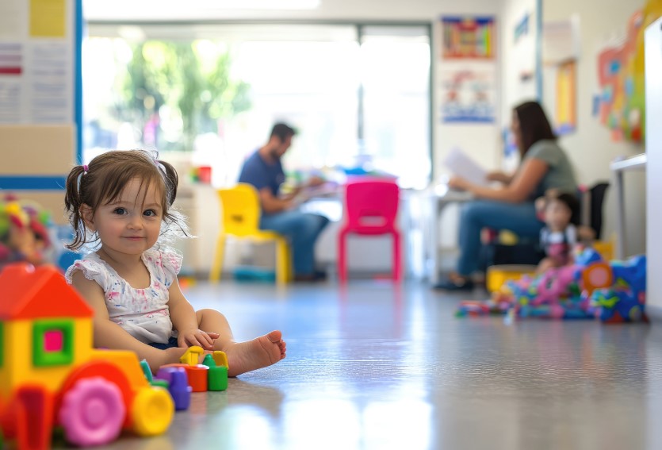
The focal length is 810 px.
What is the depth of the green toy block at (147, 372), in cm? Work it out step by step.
Edges: (142, 360), (151, 382)
Real span ≈ 3.8 cm
Apparent span = √((151 − 142)² + (382 − 360)²) = 24 px
Depth = focal length × real span ÷ apparent span = 810 × 3.8 ÷ 24 = 128.2 cm
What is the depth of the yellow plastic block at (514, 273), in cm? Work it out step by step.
Edges: (487, 289), (536, 266)
Real span ≈ 26.0 cm
Apparent span = √((536 − 487)² + (289 − 266)²) = 54 px
Depth = focal length × real span ÷ apparent span = 810 × 26.0 ÷ 54 = 390.0 cm
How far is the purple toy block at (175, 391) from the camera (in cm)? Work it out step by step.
Edges: (161, 367), (187, 409)
Real span ≈ 7.4 cm
Apparent span = √((187 − 161)² + (409 − 367)²) = 49 px
Depth = focal length × real span ÷ apparent span = 810 × 7.4 ÷ 49 = 122.3 cm
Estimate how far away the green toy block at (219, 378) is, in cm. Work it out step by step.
Edges: (217, 365), (217, 391)
Real span ≈ 4.4 cm
Apparent span = 391 − 365 = 26 px
Depth = focal length × real span ÷ apparent span = 810 × 4.4 ÷ 26 = 137.1 cm
